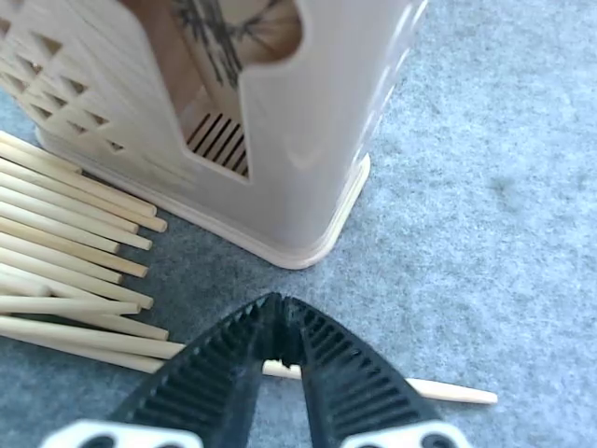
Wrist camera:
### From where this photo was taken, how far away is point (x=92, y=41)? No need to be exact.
0.10m

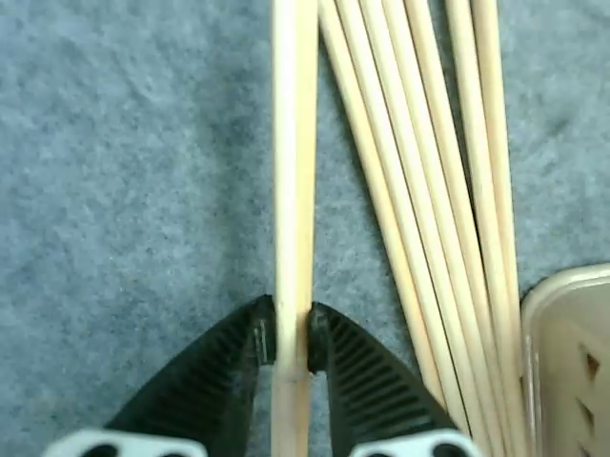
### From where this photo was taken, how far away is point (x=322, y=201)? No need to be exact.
0.14m

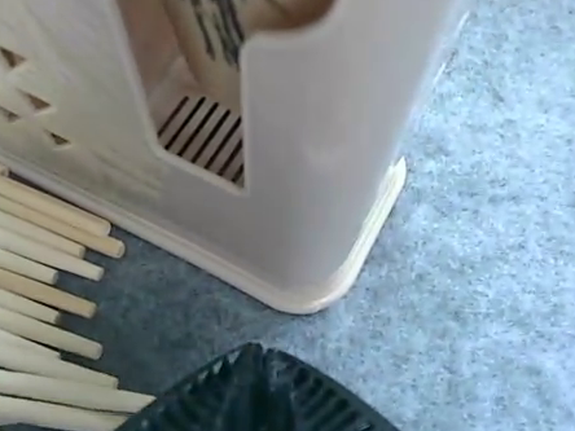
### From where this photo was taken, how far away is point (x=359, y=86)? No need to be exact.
0.08m

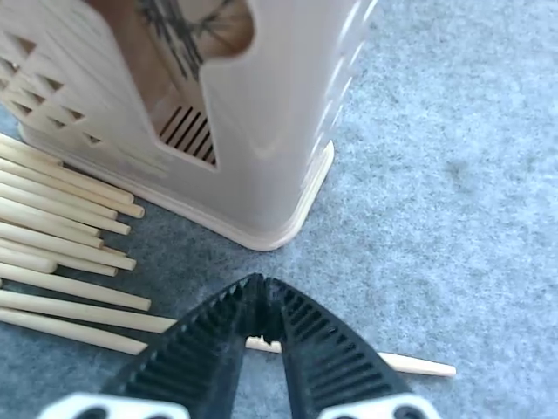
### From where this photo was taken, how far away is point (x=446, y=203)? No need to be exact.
0.19m

